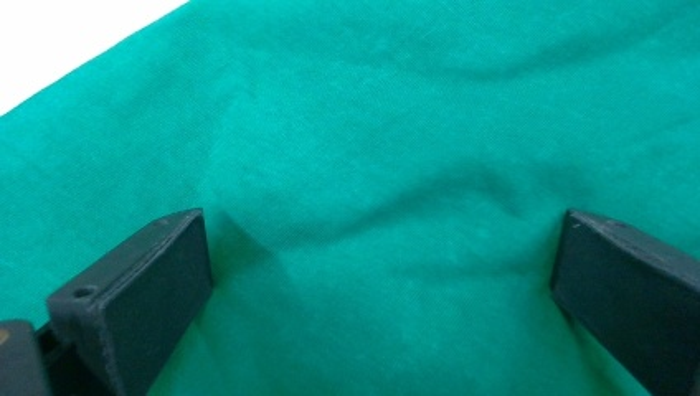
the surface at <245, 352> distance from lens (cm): 10
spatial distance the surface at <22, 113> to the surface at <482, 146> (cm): 14
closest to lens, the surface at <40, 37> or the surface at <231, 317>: surface at <231, 317>
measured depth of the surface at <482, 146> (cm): 10
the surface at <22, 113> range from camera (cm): 11
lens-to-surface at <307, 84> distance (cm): 11
